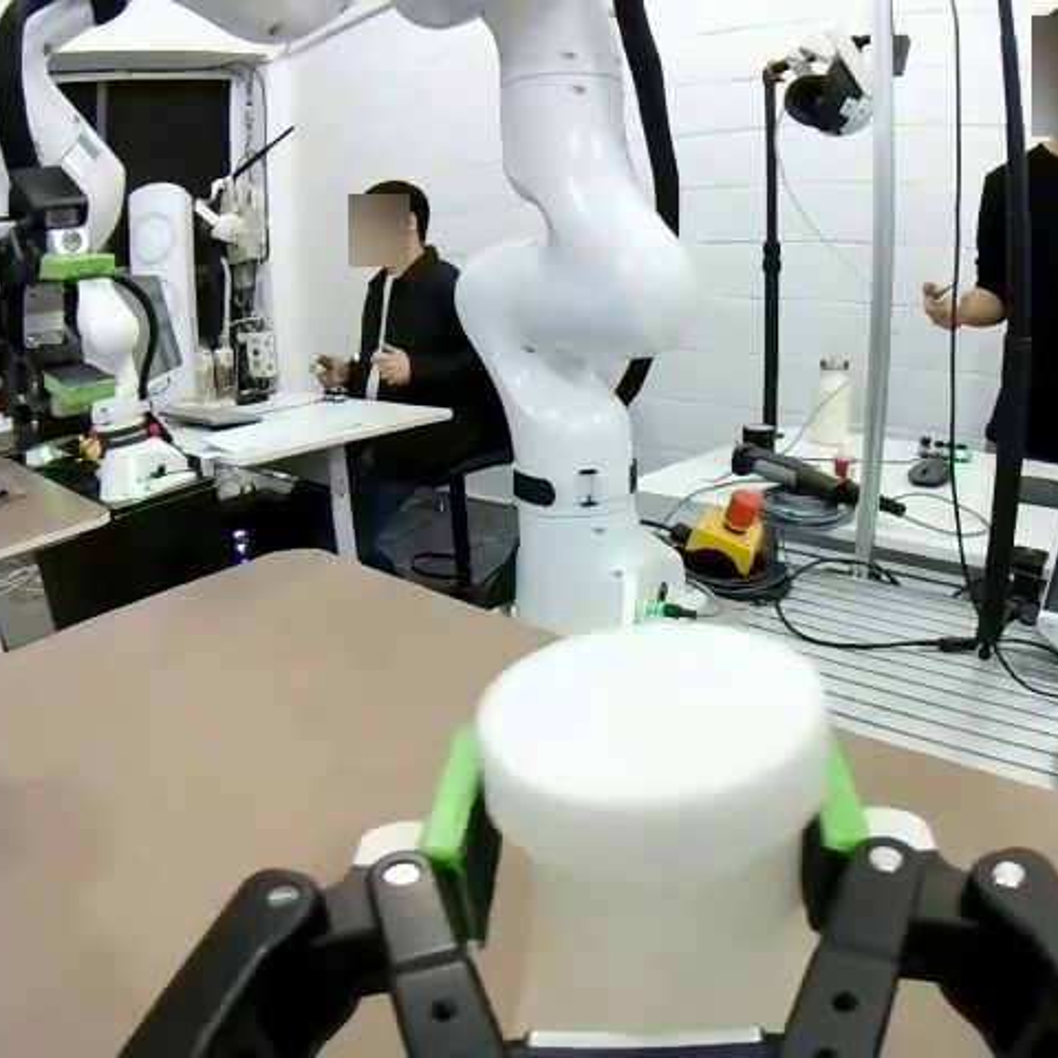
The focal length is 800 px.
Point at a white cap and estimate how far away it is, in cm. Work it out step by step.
Pixel: (655, 750)
Edges: (483, 754), (825, 754)
Apparent span = 825 - 483 = 342 px
True span ≈ 5.0 cm
Depth = focal length · true span / apparent span = 800 · 5.0 / 342 = 11.7 cm
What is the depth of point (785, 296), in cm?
265.9
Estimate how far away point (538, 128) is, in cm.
58.8
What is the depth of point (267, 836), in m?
0.32
